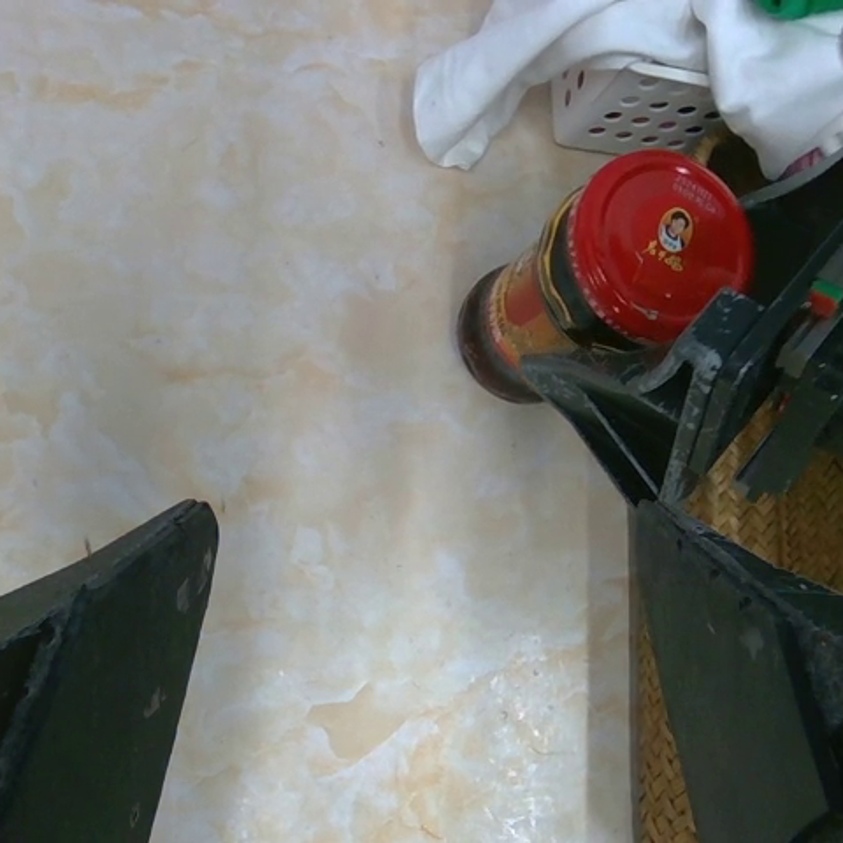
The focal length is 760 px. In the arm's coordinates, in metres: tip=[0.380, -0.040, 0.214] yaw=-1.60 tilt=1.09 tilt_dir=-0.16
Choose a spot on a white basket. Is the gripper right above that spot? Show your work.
White basket: pixel (640, 106)
Spot straight below the gripper: (306, 552)
Error right in the image ≈ 0.138 m
Error up in the image ≈ 0.204 m
Image right, in the arm's axes = (cos(yaw), sin(yaw)) = (cos(-1.60), sin(-1.60)) = (-0.029, -1.000)
Image up, in the arm's axes = (-sin(yaw), cos(yaw)) = (1.000, -0.029)
Move = error right · image right + error up · image up = 0.138 · (-0.029, -1.000) + 0.204 · (1.000, -0.029) = (0.200, -0.144) m
Goal = tip + move = (0.380, -0.040) + (0.200, -0.144) = (0.580, -0.184) m
Length of the move = √(0.200² + (-0.144)²) = 0.246 m
Lined up (within 0.02 m)? 0.246 ≥ 0.02, so no
